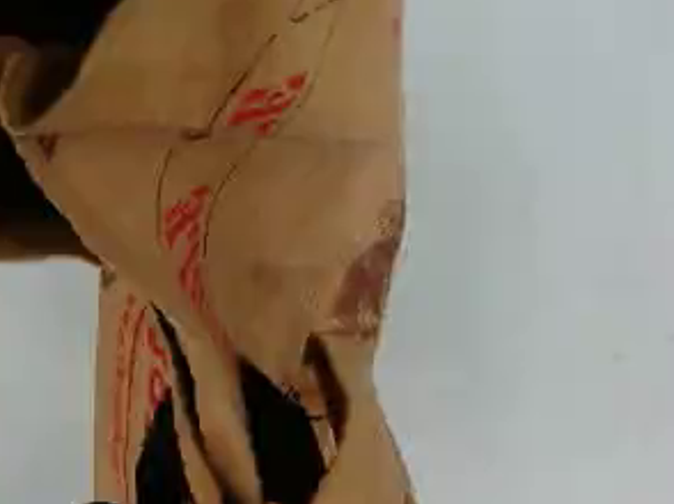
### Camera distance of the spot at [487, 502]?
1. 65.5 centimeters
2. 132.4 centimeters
1

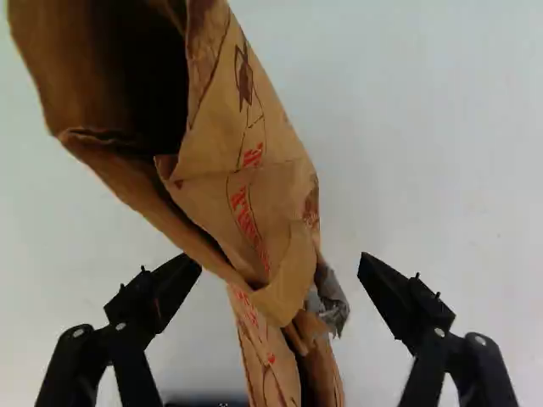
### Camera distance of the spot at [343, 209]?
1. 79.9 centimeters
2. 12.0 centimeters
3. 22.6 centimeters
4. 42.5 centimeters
4

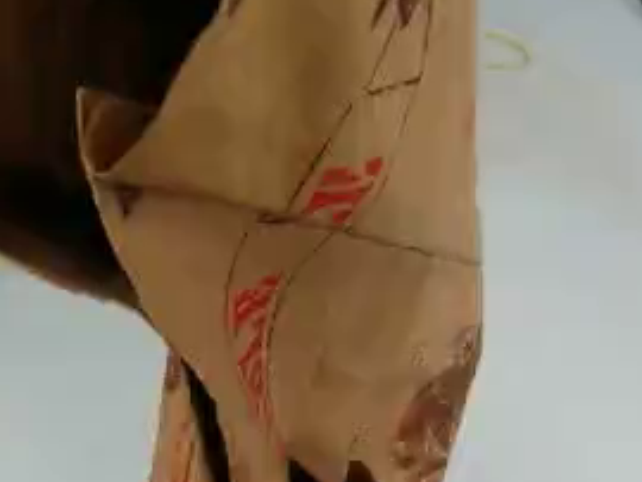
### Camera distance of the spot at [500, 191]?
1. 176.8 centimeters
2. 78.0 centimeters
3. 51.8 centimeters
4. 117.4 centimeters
1

